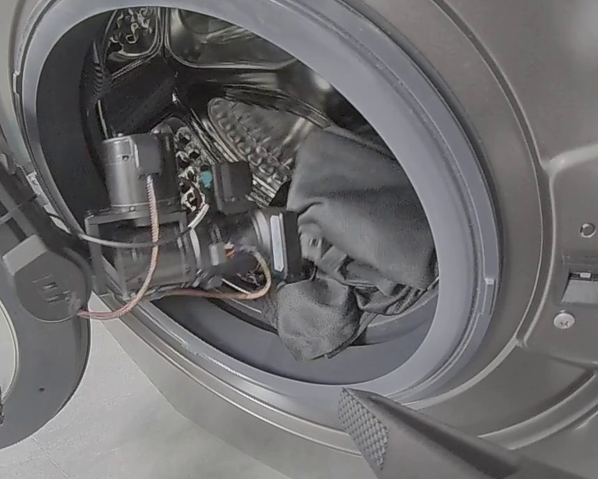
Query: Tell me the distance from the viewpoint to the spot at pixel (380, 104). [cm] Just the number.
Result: 11.1
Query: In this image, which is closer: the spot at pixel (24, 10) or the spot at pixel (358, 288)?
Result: spot at pixel (24, 10)
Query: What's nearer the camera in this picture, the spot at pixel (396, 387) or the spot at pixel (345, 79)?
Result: spot at pixel (345, 79)
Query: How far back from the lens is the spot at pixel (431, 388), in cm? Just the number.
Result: 20.4
